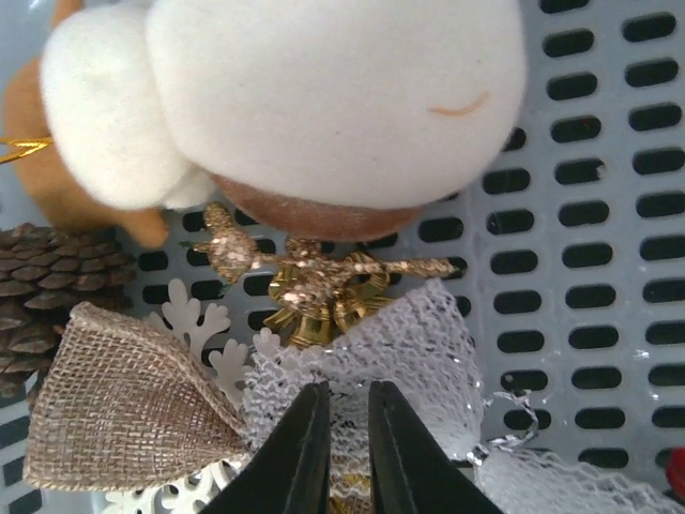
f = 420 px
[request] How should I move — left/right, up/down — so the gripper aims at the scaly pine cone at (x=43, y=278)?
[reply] Move 7 cm to the left and 3 cm up to align with the scaly pine cone at (x=43, y=278).
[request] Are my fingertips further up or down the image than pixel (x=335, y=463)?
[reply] In the image, the fingertips appear further up.
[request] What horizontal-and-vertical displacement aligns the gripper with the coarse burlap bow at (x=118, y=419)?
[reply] 5 cm to the left and 0 cm down.
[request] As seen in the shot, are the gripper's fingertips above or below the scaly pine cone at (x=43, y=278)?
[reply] In the shot, the gripper's fingertips are below the scaly pine cone at (x=43, y=278).
